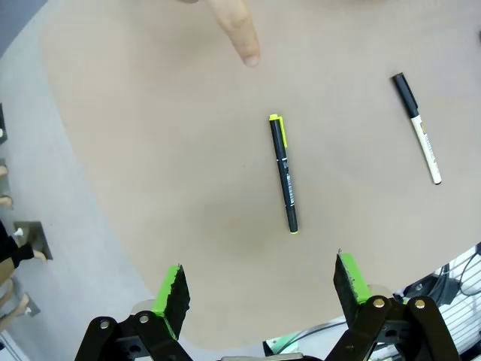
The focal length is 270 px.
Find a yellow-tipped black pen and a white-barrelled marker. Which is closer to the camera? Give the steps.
Yellow-tipped black pen: at (285, 173), depth ≈ 28.5 cm
White-barrelled marker: at (420, 131), depth ≈ 25.3 cm
Compare the depths: 25.3 < 28.5
Closer: white-barrelled marker
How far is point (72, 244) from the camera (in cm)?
143.3
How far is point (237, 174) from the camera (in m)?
0.30
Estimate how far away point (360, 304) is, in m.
0.09
